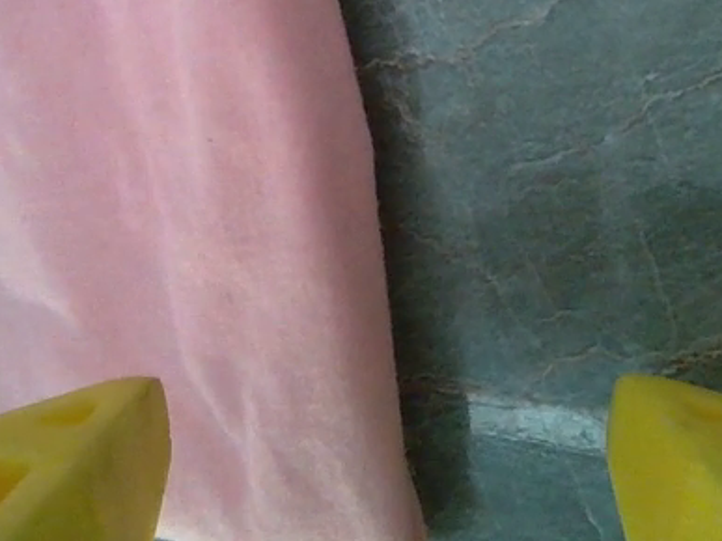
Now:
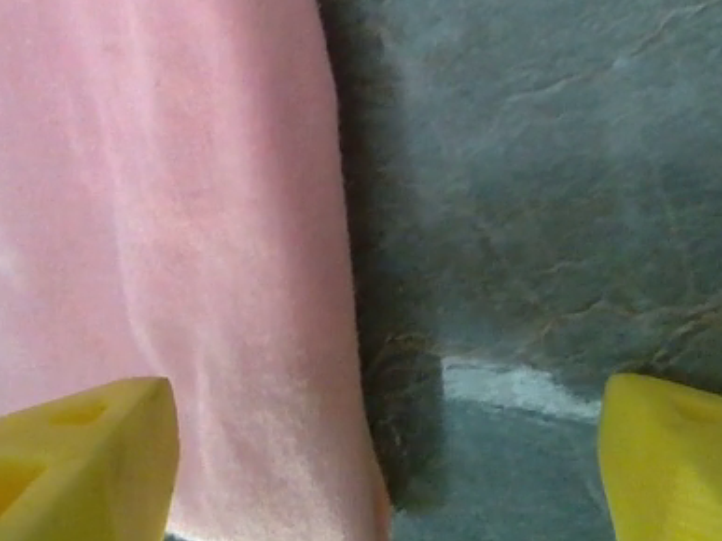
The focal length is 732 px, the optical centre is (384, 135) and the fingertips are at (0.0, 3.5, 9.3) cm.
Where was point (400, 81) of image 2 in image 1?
[415, 147]
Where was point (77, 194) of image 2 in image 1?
[128, 239]
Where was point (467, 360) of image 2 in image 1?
[477, 398]
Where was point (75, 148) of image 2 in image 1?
[125, 196]
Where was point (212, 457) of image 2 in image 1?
[262, 482]
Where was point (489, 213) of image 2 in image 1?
[496, 266]
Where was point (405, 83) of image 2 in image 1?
[420, 149]
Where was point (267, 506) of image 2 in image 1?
[315, 527]
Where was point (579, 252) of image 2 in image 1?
[576, 303]
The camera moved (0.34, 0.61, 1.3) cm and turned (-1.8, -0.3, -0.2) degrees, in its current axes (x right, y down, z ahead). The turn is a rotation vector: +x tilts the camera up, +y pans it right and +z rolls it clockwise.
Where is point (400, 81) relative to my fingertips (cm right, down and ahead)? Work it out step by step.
Same point in image 1: (415, 147)
Lens distortion: small
With the camera's turn undone = (415, 147) rotated by (1.8, 0.3, 0.2) degrees = (419, 124)
Disparity in y = 124 − 81 = 43 px
Pixels from centre = 124 − 135 = -11 px
Depth = (focal length × move down − pixels from centre × move ahead) ÷ disparity = (732 × 0.61 − (-11) × 1.3) ÷ 43 = (446.52 − (-14.3)) ÷ 43 = 460.82 ÷ 43 = 10.7 cm
Right of the camera = (x − centre x) × depth ÷ focal length = (400 − 384) × 10.7 ÷ 732 = 0.2 cm
Down from the camera = (y − centre y) × depth ÷ focal length = (81 − 135) × 10.7 ÷ 732 = -0.8 cm
From the fingertips = (right, down, depth) − fingertips = (0.2, -0.8, 10.7) − (0.0, 3.5, 9.3) = (0.2, -4.3, 1.4) cm
Between the fingers? no
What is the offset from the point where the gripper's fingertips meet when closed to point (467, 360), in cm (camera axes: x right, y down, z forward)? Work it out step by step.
Same point in image 1: (477, 398)
Lens distortion: small
With the camera's turn undone = (477, 398) rotated by (1.8, 0.3, 0.2) degrees = (479, 373)
Disparity in y = 373 − 360 = 13 px
Pixels from centre = 373 − 135 = 238 px
Depth = (focal length × move down − pixels from centre × move ahead) ÷ disparity = (732 × 0.61 − 238 × 1.3) ÷ 13 = (446.52 − 309.4) ÷ 13 = 137.12 ÷ 13 = 10.5 cm
Right of the camera = (x − centre x) × depth ÷ focal length = (467 − 384) × 10.5 ÷ 732 = 1.2 cm
Down from the camera = (y − centre y) × depth ÷ focal length = (360 − 135) × 10.5 ÷ 732 = 3.2 cm
From the fingertips = (right, down, depth) − fingertips = (1.2, 3.2, 10.5) − (0.0, 3.5, 9.3) = (1.2, -0.3, 1.2) cm
Between the fingers? maybe
